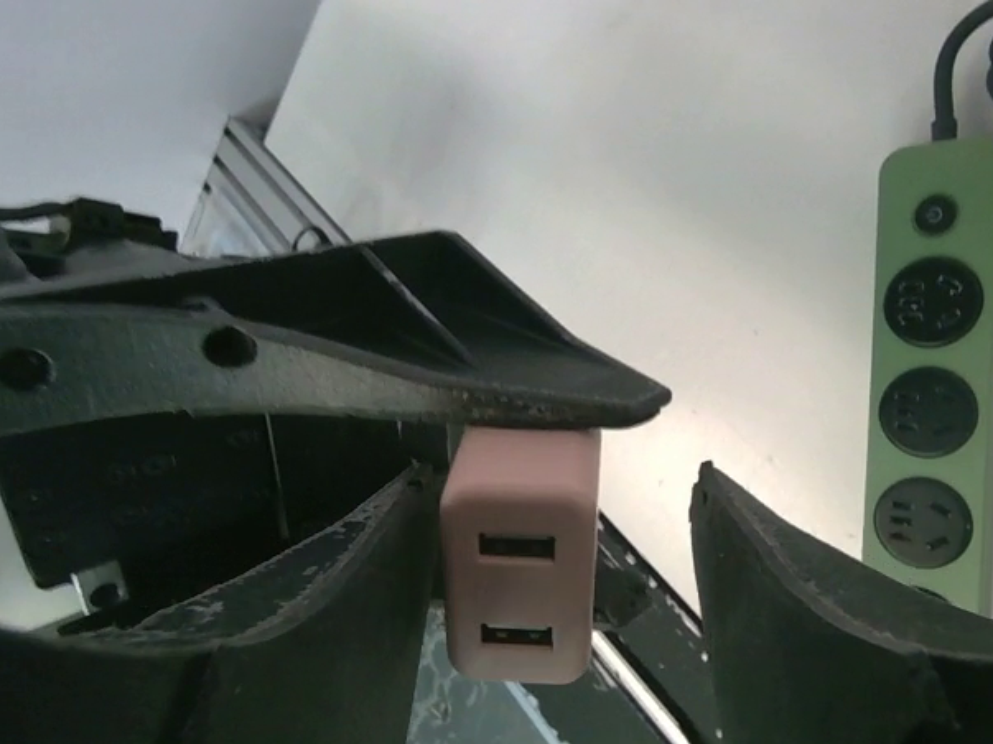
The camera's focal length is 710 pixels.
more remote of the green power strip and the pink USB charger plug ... The green power strip.
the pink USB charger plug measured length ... 44 mm.
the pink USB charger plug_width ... 25 mm.
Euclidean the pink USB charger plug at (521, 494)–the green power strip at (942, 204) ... 250 mm.
